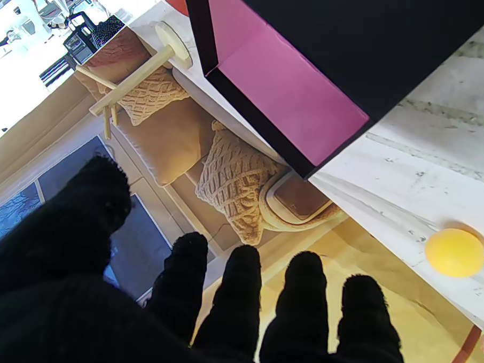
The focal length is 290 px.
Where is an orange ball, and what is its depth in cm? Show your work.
Pixel: (454, 252)
Edges: (453, 277), (457, 228)
Size in the image = sqrt((457 - 453)^2 + (277 - 228)^2) = 49 px
Real size: about 4.1 cm
Depth = focal length * real size / size in the image = 290 * 4.1 / 49 = 24.3 cm
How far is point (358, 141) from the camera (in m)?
0.276
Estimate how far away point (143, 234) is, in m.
0.632
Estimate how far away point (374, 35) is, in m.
0.116
